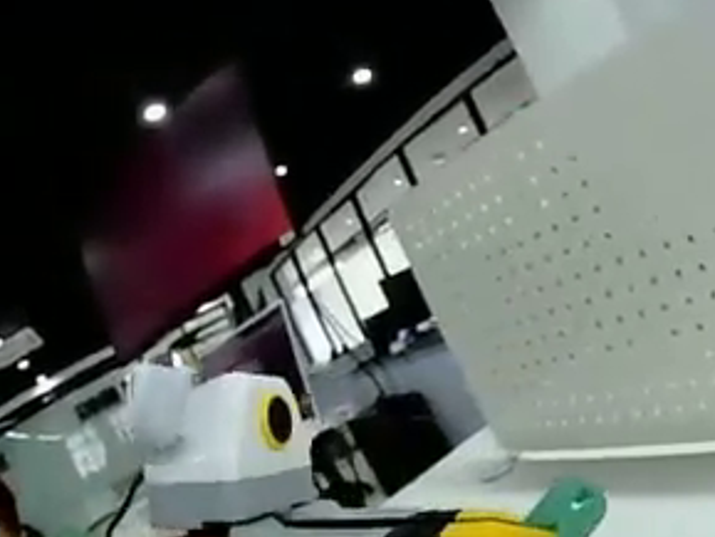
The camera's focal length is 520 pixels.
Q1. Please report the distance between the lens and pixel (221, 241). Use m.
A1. 0.91 m

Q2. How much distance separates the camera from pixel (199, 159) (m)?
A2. 0.91 m

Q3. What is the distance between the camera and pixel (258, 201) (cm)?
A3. 85 cm

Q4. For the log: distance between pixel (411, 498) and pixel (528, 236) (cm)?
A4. 42 cm

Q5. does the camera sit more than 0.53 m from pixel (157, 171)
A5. yes

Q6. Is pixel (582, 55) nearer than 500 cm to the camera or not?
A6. yes

